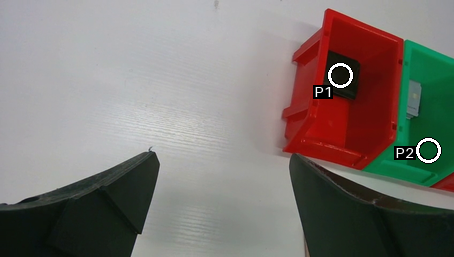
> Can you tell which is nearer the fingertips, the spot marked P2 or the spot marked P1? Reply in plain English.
the spot marked P1
